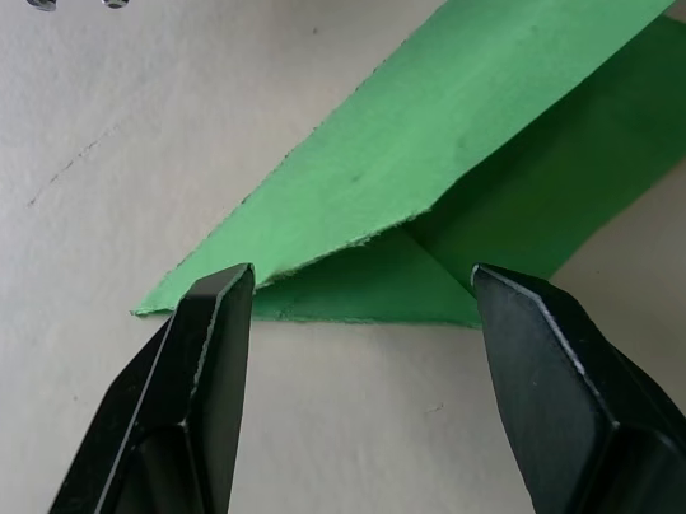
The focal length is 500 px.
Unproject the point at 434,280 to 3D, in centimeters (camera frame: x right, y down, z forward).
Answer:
(2.1, 0.5, 11.6)

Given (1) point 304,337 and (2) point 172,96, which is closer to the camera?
(1) point 304,337

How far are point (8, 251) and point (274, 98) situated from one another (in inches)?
3.92

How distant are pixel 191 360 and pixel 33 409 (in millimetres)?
103

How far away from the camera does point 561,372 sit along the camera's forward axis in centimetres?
6.7

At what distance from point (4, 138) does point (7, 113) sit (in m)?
0.010

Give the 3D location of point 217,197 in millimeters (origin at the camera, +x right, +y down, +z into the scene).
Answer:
(-36, -17, 143)

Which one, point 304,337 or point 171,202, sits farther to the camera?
point 171,202

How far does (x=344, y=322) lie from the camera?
120 millimetres

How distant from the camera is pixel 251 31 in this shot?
0.518ft

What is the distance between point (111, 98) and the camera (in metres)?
0.165

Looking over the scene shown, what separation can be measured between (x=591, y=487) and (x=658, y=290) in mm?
59

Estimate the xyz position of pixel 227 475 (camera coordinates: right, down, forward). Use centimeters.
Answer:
(-1.7, 3.1, 7.1)

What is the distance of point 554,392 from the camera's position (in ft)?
0.226

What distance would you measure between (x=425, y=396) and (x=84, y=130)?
139mm

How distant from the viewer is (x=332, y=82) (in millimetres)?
144

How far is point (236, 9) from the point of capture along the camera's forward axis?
0.163m

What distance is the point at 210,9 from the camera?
165 millimetres

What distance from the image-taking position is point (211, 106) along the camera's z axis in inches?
6.01

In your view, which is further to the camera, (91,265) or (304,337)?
(91,265)

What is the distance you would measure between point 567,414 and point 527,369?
11 mm
